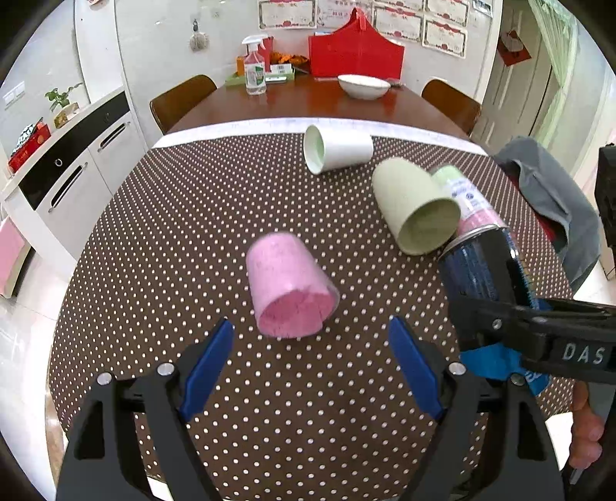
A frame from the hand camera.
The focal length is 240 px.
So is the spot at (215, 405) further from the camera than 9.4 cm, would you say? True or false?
True.
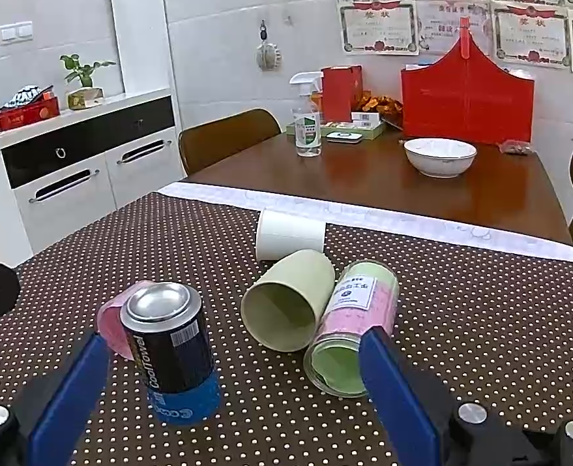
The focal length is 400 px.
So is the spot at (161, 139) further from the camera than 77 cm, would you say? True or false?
True.
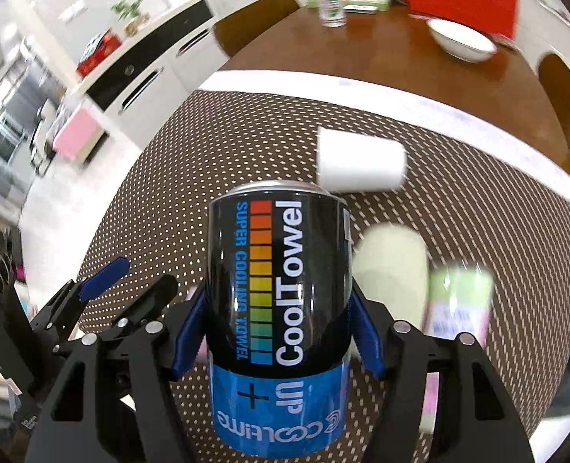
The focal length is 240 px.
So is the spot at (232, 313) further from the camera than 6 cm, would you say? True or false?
True.
